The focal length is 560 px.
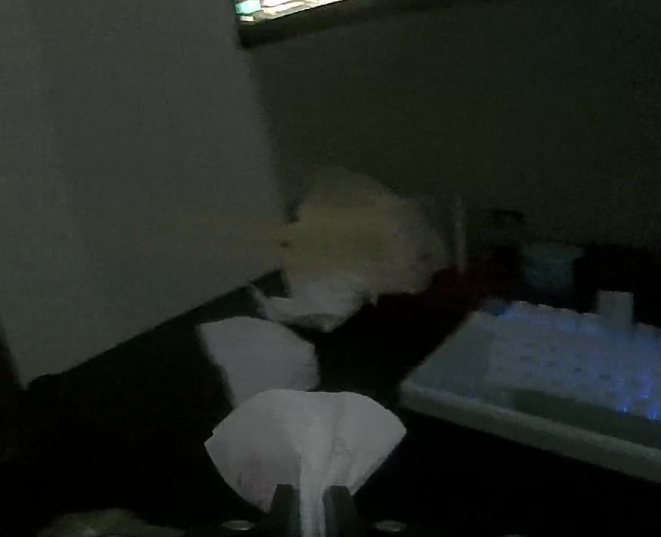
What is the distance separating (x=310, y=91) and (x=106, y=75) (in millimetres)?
404

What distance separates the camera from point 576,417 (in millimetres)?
294

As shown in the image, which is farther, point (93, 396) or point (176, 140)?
point (176, 140)

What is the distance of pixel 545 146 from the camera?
1.710 feet

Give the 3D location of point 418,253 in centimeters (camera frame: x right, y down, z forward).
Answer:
(7.9, -1.5, 50.6)

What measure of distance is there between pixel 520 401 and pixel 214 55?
60.6 cm

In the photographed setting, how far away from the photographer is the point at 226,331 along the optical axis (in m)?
0.421

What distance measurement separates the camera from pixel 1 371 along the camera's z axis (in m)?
1.013

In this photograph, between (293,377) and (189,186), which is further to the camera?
(189,186)

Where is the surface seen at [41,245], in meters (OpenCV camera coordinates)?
(-0.557, -0.062, 1.000)

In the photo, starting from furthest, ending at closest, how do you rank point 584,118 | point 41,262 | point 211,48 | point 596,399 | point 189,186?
1. point 41,262
2. point 189,186
3. point 211,48
4. point 584,118
5. point 596,399

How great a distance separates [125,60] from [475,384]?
0.743 metres

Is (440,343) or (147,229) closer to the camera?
(440,343)

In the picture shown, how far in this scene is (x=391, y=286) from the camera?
50.6 cm

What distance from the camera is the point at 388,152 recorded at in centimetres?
63.3

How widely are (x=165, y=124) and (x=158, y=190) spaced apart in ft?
0.367

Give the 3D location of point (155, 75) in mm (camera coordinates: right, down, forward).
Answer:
(-256, -298, 788)

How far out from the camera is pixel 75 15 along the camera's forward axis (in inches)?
33.20

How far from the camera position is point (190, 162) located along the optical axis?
807 mm

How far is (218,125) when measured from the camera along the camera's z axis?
0.755m

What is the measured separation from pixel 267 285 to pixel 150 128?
40.1 cm

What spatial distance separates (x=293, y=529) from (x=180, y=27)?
77.1cm

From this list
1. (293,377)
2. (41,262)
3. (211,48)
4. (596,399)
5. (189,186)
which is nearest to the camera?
(596,399)
